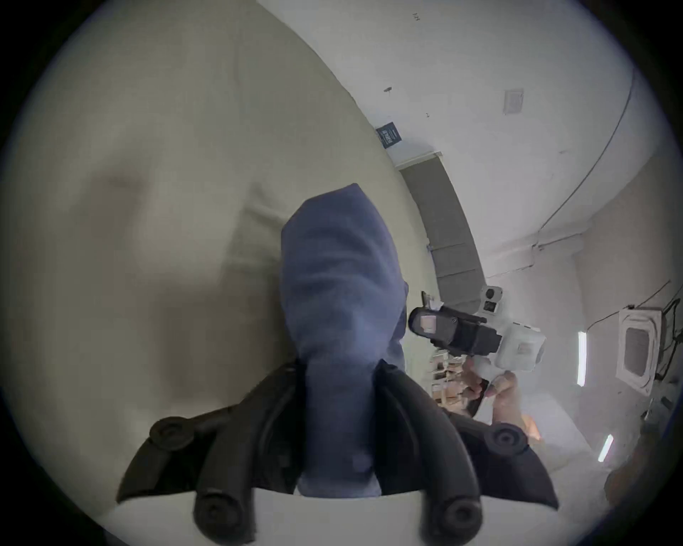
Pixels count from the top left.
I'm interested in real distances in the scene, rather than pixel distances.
[request] Work out how far the point at column 218, row 220 is from the point at column 328, row 177.
[reply] 17.0 centimetres.
[request] Kindly provide the distance between the point at column 474, row 169 and the point at column 325, row 184.
[reply] 181.8 centimetres.
[request] Range to the point at column 474, row 169?
[reply] 135.3 centimetres.
[request] Distance between the point at column 253, row 252 and the point at column 461, row 298 please
[reply] 112.5 centimetres.
